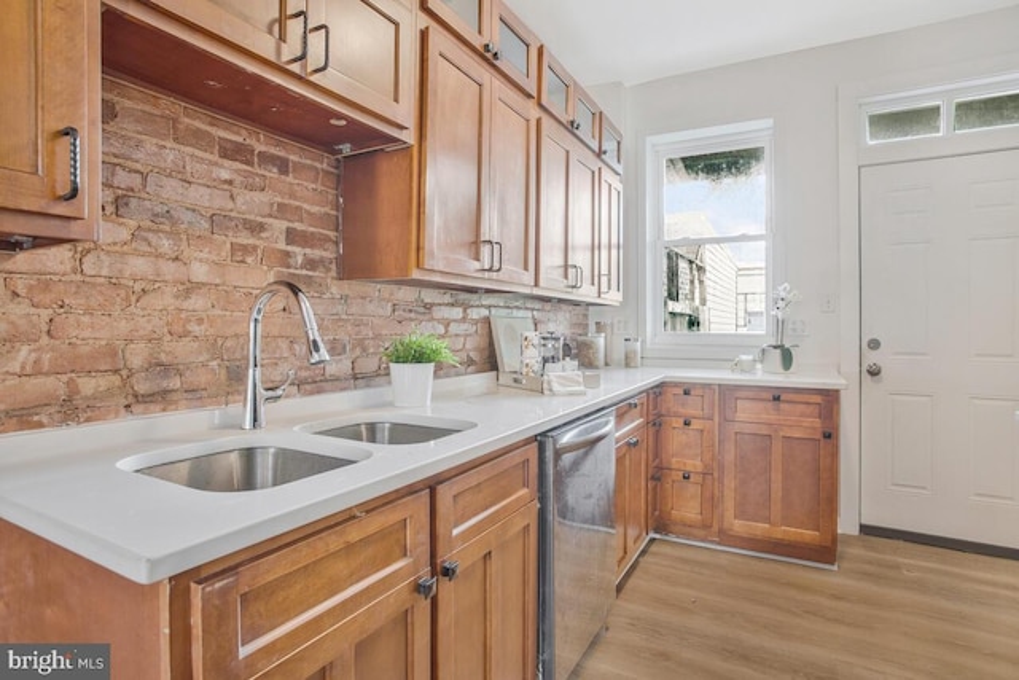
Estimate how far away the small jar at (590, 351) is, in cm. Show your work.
Endpoints: (591, 334), (591, 368)
Real size ≈ 21.4 cm
Size in the image = 368 − 334 = 34 px
Focal length ≈ 560 px
Depth = focal length × real size ÷ size in the image = 560 × 21.4 ÷ 34 = 352.5 cm
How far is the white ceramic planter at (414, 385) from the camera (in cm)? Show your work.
Endpoints: (389, 376), (434, 376)
Real size ≈ 14.6 cm
Size in the image = 434 − 389 = 45 px
Depth = focal length × real size ÷ size in the image = 560 × 14.6 ÷ 45 = 181.7 cm
